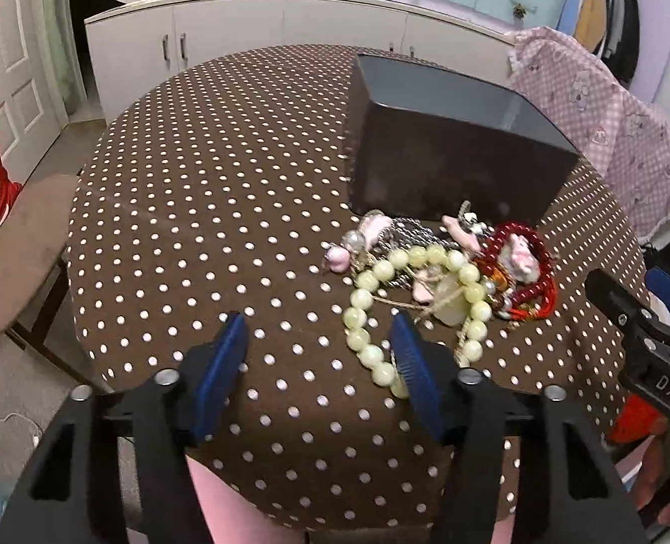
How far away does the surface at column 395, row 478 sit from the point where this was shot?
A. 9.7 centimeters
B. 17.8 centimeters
A
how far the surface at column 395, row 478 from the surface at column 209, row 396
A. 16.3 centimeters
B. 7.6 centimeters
B
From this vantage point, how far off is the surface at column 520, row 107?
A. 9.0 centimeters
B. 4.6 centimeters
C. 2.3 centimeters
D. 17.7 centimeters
D
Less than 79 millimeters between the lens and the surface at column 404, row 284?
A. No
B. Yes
A
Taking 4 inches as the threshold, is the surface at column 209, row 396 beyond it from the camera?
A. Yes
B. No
B
